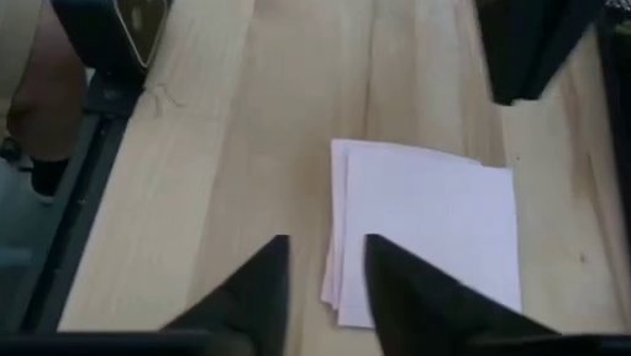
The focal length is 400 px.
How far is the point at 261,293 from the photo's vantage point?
70 mm

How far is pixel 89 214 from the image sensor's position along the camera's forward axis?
0.158 m

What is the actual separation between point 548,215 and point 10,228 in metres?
0.936

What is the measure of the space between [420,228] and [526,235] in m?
0.052

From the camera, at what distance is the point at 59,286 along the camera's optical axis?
0.144 metres

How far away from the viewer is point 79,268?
0.487 ft

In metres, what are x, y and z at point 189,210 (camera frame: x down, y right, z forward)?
(0.014, -0.054, 0.166)

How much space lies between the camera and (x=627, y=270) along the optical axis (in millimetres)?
194

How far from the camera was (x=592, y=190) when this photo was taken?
20.9 centimetres

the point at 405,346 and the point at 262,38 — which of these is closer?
the point at 405,346

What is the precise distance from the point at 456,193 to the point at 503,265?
0.122ft

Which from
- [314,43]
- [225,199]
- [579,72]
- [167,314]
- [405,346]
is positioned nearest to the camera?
[405,346]

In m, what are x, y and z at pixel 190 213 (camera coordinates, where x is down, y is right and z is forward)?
(0.015, -0.053, 0.166)

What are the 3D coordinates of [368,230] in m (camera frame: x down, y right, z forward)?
(0.023, 0.023, 0.178)

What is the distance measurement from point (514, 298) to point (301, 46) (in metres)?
0.157

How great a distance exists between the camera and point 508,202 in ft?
0.646

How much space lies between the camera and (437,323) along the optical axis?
2.49 inches

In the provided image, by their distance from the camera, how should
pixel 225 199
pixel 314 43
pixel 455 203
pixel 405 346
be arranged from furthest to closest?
1. pixel 314 43
2. pixel 455 203
3. pixel 225 199
4. pixel 405 346

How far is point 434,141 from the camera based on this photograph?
8.03 inches

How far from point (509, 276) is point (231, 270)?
0.121 m

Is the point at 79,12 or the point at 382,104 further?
the point at 382,104

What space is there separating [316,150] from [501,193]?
9.1 centimetres
